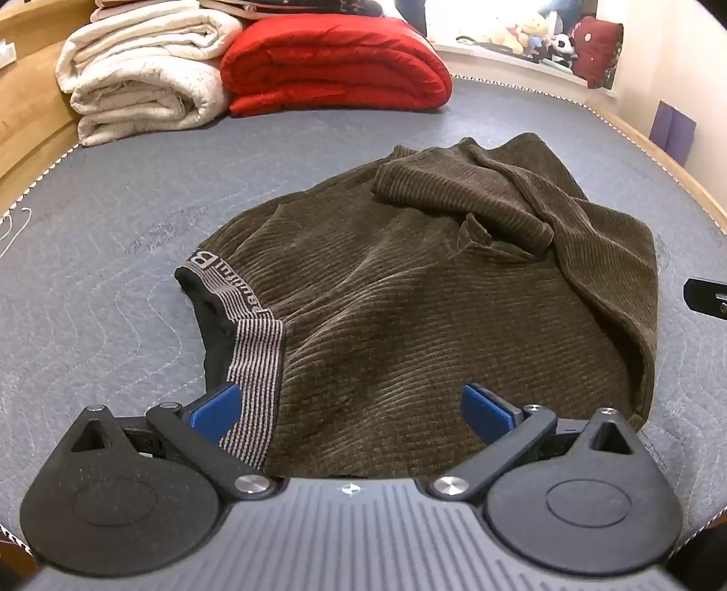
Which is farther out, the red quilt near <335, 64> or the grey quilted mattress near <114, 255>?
The red quilt
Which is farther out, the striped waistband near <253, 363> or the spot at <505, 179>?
The spot at <505, 179>
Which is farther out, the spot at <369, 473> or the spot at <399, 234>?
The spot at <399, 234>
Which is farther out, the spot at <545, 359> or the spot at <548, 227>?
The spot at <548, 227>
